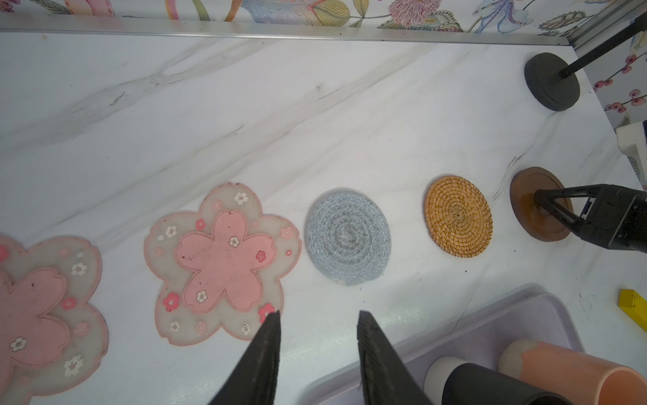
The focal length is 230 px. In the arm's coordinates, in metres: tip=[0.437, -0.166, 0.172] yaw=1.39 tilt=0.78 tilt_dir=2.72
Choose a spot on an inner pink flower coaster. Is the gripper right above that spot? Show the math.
Inner pink flower coaster: at (224, 259)
Where the gripper would land: (286, 291)
Error right in the picture ≈ -0.066 m
Error up in the picture ≈ 0.031 m
Picture right, in the arm's axes = (cos(yaw), sin(yaw)) = (cos(1.39), sin(1.39)) = (0.180, 0.984)
Picture up, in the arm's axes = (-sin(yaw), cos(yaw)) = (-0.984, 0.180)
Move = error right * picture right + error up * picture up = -0.066 * (0.180, 0.984) + 0.031 * (-0.984, 0.180) = (-0.042, -0.059) m
Target = tip + move = (0.437, -0.166) + (-0.042, -0.059) = (0.395, -0.225) m
Distance to move = sqrt((-0.042)^2 + (-0.059)^2) = 0.072 m
Lined up (within 0.02 m)? 0.072 >= 0.02, so no
